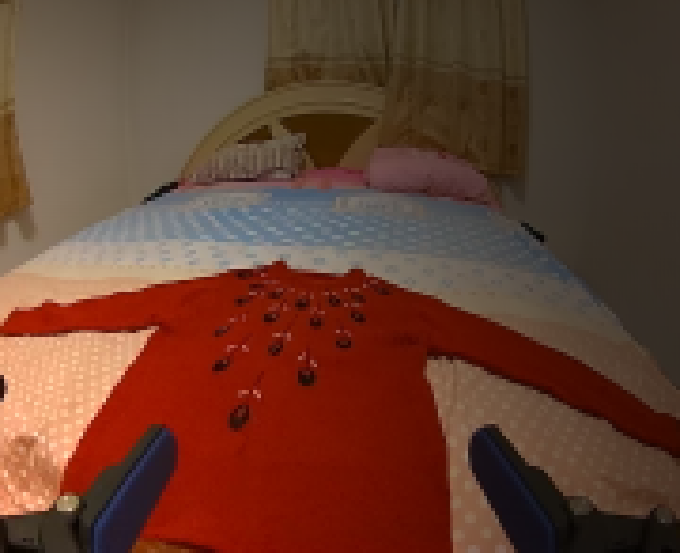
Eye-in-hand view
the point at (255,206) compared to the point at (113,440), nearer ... point at (113,440)
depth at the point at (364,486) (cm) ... 24.6
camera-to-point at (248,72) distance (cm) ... 187.0
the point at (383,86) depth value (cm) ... 180.2
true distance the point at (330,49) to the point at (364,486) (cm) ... 210.8
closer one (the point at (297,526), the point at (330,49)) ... point at (297,526)
